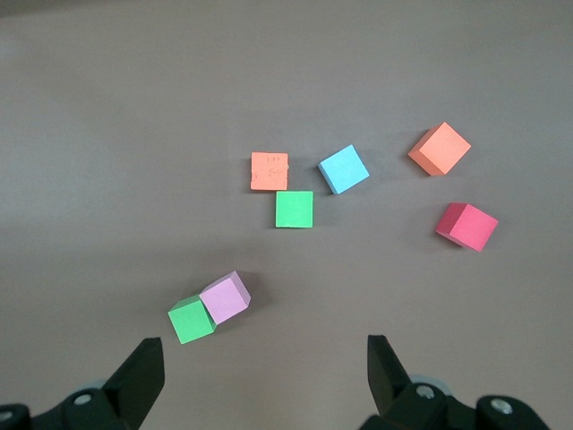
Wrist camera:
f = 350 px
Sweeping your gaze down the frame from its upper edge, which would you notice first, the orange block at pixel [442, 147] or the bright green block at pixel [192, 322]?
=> the orange block
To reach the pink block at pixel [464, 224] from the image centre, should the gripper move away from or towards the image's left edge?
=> away from
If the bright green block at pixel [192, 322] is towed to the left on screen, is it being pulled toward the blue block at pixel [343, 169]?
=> no
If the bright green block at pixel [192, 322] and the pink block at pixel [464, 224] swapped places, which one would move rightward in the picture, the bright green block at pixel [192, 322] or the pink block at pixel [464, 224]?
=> the bright green block
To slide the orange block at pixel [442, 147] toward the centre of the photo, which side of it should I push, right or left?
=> right
